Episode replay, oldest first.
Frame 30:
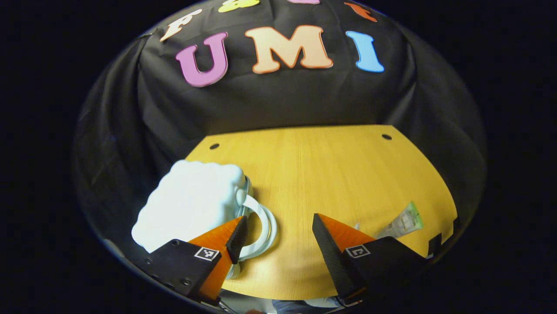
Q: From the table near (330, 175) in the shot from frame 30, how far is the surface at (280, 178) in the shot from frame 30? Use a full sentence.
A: The distance from the table near (330, 175) in the shot from frame 30 to the surface at (280, 178) in the shot from frame 30 is 15.9 cm.
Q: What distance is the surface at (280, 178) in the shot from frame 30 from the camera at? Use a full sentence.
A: The estimated depth of the surface at (280, 178) in the shot from frame 30 from the camera is 43.1 cm.
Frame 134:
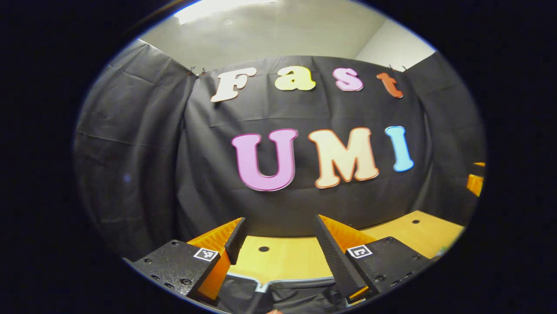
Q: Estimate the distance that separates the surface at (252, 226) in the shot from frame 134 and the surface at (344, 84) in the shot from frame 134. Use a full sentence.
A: The distance of the surface at (252, 226) in the shot from frame 134 from the surface at (344, 84) in the shot from frame 134 is about 112.0 cm.
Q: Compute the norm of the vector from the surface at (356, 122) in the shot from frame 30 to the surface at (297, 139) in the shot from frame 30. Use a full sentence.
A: The surface at (356, 122) in the shot from frame 30 and the surface at (297, 139) in the shot from frame 30 sit about 35.3 cm from each other.
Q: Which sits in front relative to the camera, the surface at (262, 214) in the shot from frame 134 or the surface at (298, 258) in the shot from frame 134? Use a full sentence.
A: Checking the surface at (262, 214) in the shot from frame 134 against the surface at (298, 258) in the shot from frame 134, the one with less depth is the surface at (298, 258) in the shot from frame 134.
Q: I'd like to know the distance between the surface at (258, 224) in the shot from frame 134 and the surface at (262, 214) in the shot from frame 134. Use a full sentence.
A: The actual distance between the surface at (258, 224) in the shot from frame 134 and the surface at (262, 214) in the shot from frame 134 is close to 8.2 cm.
